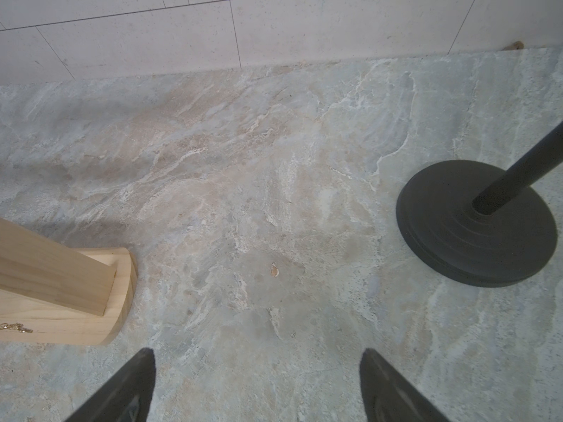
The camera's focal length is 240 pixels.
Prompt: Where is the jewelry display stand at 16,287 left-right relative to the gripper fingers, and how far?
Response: 154 millimetres to the left.

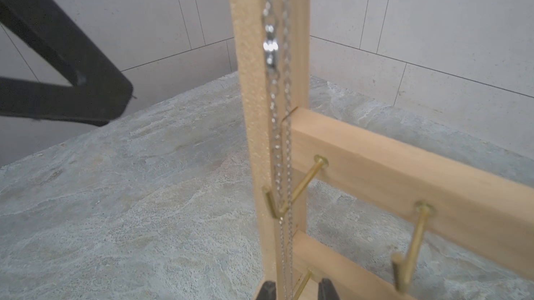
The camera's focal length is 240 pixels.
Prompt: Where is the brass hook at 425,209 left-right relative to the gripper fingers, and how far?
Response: 42 millimetres to the right.

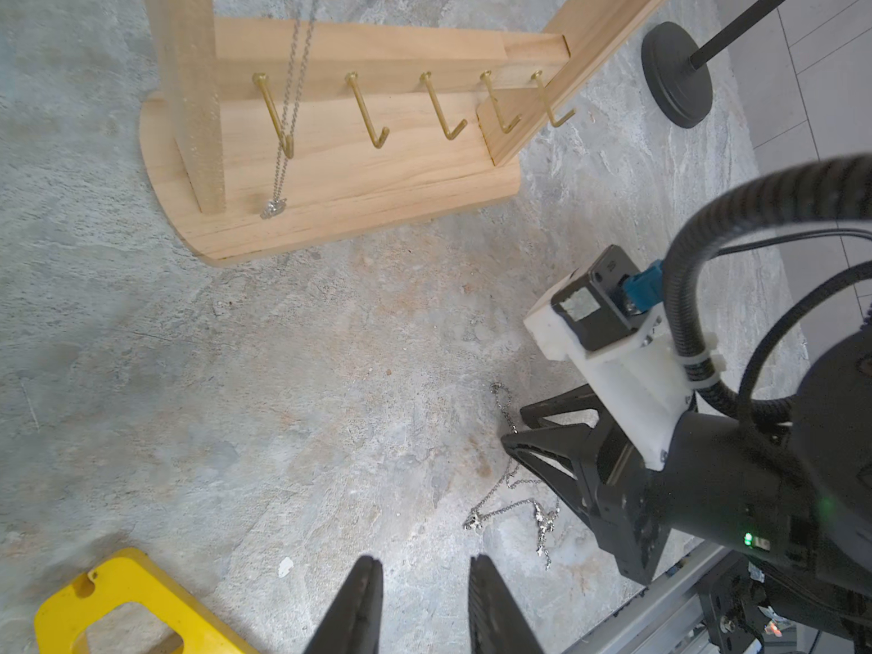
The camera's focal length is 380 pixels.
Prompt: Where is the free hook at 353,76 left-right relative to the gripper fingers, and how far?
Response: 32 millimetres to the left.

